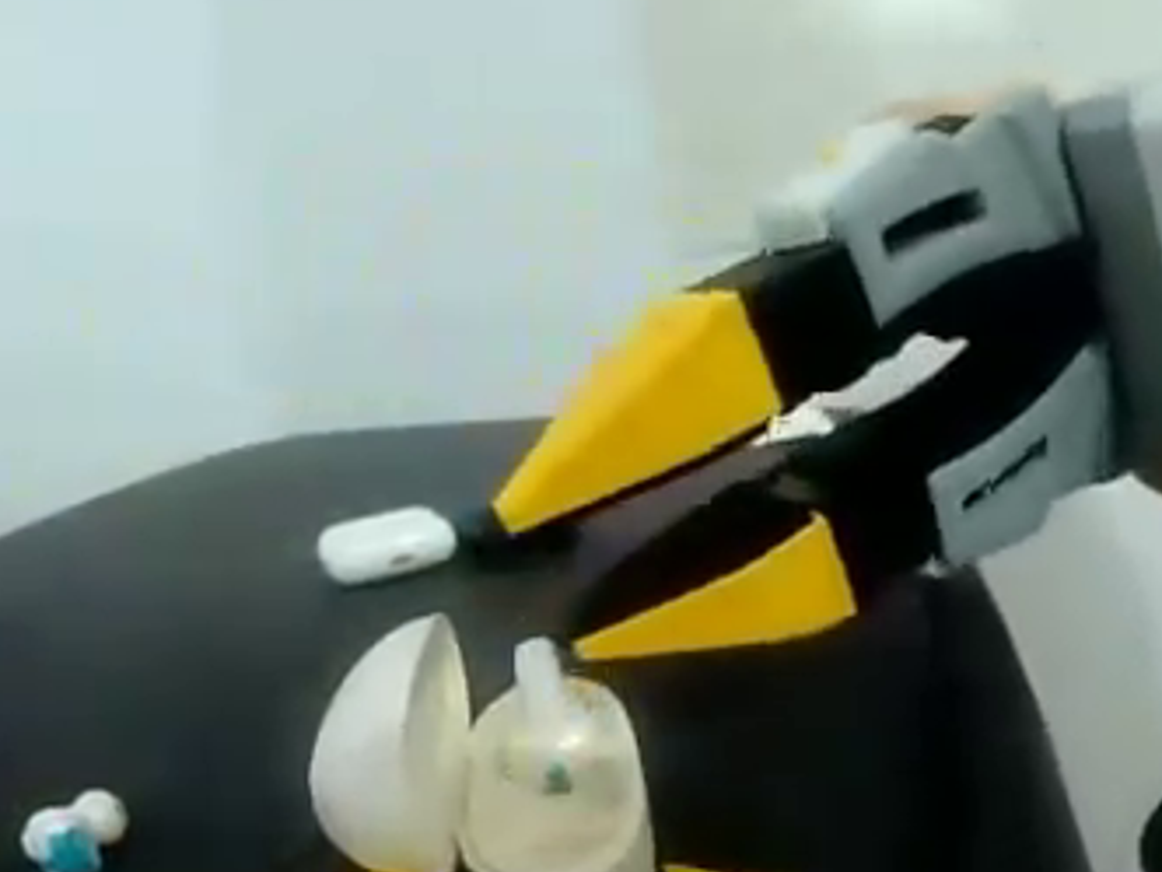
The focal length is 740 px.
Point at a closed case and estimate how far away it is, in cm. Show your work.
Position in the image: (386, 544)
Endpoints: (318, 562), (454, 528)
Span in the image = sqrt((454 - 318)^2 + (562 - 528)^2) = 140 px
True span ≈ 6.0 cm
Depth = focal length * true span / span in the image = 740 * 6.0 / 140 = 31.7 cm
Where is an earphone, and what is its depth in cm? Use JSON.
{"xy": [544, 688], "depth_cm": 11.1}
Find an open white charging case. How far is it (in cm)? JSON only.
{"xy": [551, 814], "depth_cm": 9.3}
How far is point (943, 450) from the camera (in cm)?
12.1
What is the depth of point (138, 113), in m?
0.582
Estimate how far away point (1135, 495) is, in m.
0.543
